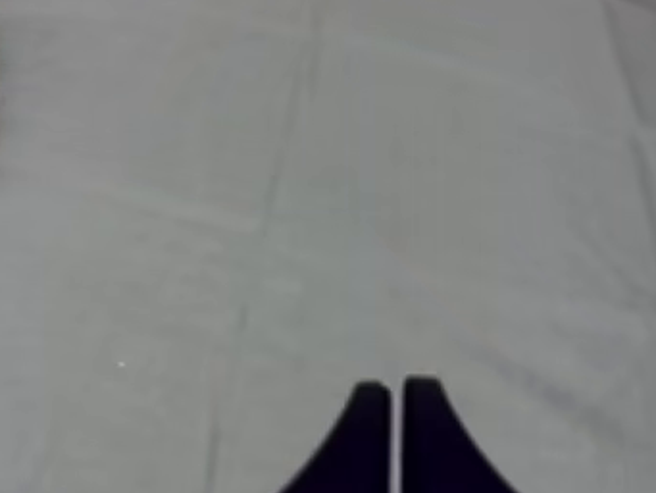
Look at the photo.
Of the spot at (199, 241) and the spot at (133, 54), nearest the camera position is the spot at (199, 241).
Comparing how far the spot at (202, 341) and the spot at (27, 128) are from the camera, the farther is the spot at (27, 128).
From the viewpoint of this photo, the spot at (356, 309) is 32.7 cm away.
Relative to the camera, the spot at (614, 199) sits at a depth of 40.9 cm.
Looking through the camera, the spot at (249, 332) is about 31.0 cm away.
